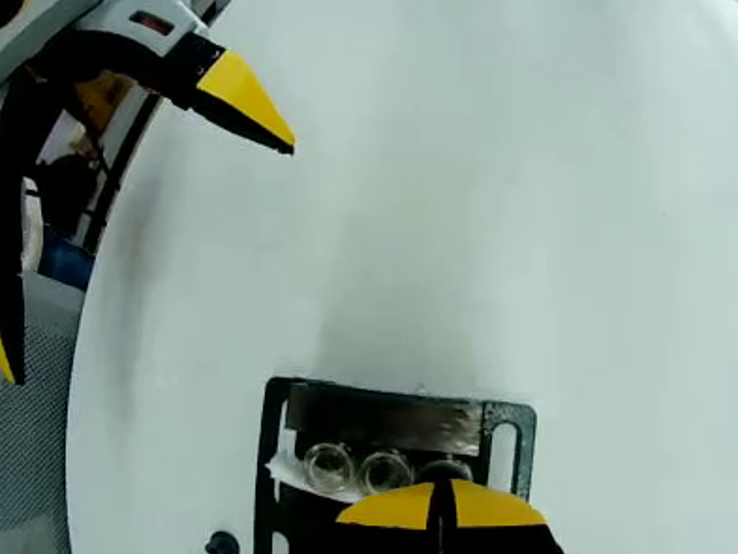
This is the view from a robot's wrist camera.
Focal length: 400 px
- How far away does the vials at 327,464 sit from the point where this was shot, in millimetres?
= 143
- How far away does the vise at 275,438 sit from the point where this was shot, in millimetres?
= 194
- How far away does the surface at 691,203 sit from the point where this was shot, in millimetres?
= 194
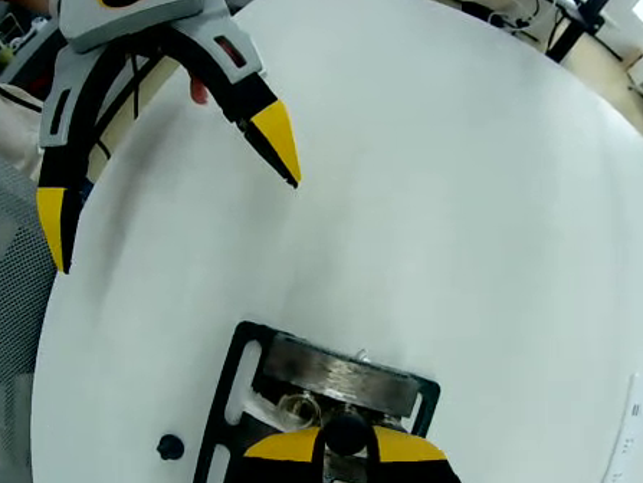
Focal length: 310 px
- How far away does the small dark rubber stopper at 347,433 sit from the point where this was shot, in millimetres?
= 105
- How far away does the surface at 344,84 sit from the point where this was shot, in millimetres?
= 259
- How far away does the surface at 179,108 sit from the point where this was shot, in millimetres?
= 247
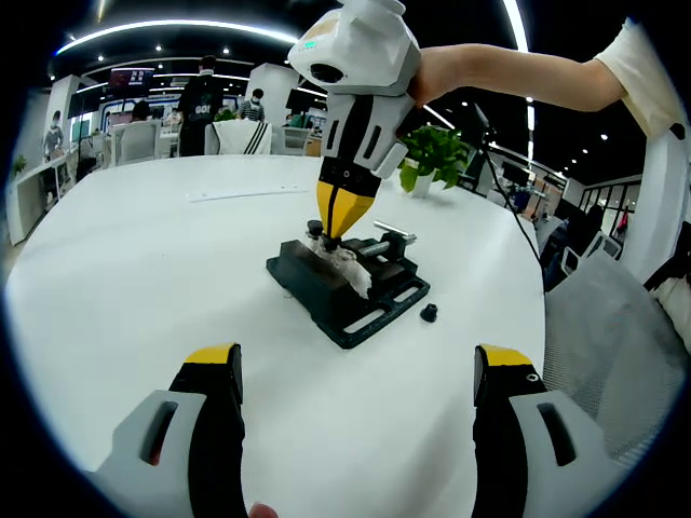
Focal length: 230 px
- How far away does the vise at 347,286 sit from the point where this was shot, in millimetres?
= 180
- How far away does the surface at 415,283 sit from the point where this was shot, in millimetres?
= 279
- How far away does the surface at 526,263 sit from the point where this was shot, in millimetres?
= 494
